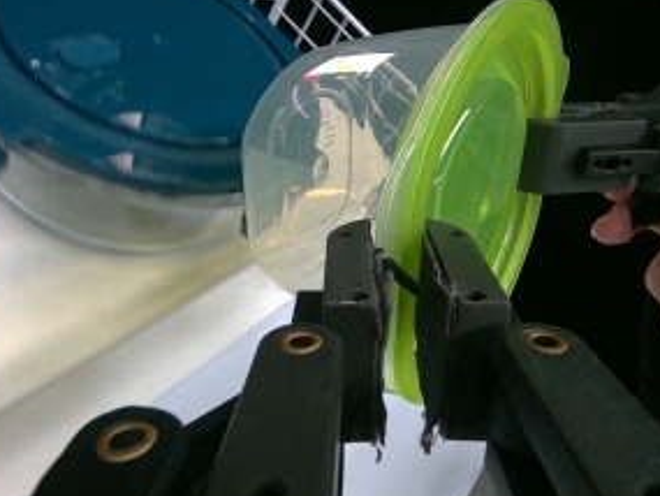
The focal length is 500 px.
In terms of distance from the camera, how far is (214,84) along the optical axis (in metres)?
0.210

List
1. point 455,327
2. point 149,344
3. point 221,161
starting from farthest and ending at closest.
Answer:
1. point 149,344
2. point 221,161
3. point 455,327

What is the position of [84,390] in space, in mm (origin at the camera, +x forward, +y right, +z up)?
(355, -171, -99)

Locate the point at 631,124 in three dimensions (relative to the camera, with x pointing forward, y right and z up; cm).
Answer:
(15.6, 9.6, 4.0)

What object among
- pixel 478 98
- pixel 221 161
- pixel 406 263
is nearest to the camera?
pixel 406 263

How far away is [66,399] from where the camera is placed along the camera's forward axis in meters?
0.346

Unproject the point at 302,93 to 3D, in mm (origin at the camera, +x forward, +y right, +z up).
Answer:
(156, -8, 48)

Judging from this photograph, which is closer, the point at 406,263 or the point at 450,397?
the point at 450,397

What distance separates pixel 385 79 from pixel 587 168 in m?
0.074

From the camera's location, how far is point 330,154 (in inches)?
5.75

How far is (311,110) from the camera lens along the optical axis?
0.504 ft

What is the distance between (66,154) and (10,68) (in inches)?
1.40

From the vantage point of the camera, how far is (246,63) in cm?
23.0

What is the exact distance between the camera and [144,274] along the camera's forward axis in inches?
16.79

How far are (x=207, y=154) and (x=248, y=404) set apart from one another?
14.1 cm

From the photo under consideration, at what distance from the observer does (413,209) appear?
105mm

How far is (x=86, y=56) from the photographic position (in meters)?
0.180

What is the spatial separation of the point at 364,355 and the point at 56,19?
0.589 ft

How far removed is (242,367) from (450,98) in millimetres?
373

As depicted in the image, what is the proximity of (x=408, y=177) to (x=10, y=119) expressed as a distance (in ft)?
0.406

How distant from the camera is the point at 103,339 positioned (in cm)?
38.1

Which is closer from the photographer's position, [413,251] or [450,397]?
[450,397]
